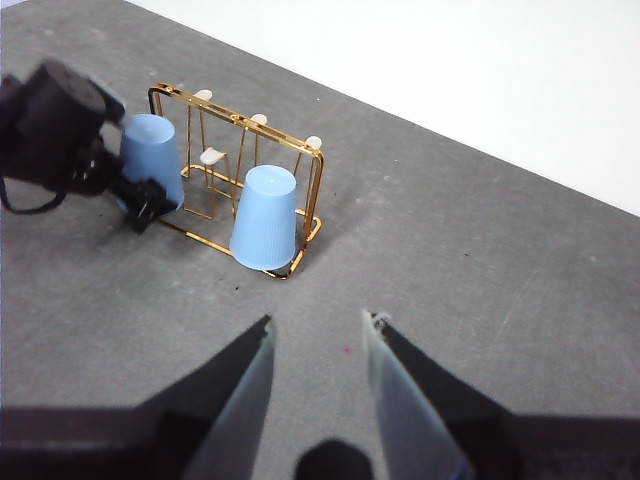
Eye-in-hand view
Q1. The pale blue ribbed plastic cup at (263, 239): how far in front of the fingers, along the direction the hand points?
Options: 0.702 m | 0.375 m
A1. 0.375 m

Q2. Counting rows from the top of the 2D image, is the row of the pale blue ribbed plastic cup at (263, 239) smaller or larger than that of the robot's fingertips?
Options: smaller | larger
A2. smaller

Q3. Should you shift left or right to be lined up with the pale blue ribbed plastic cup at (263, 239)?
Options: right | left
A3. left

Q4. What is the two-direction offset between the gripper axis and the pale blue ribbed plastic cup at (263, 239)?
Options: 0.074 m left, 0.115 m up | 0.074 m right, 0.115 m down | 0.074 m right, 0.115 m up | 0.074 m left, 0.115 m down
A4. 0.074 m left, 0.115 m down

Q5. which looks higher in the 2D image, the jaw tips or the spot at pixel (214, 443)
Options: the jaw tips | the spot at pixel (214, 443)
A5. the jaw tips

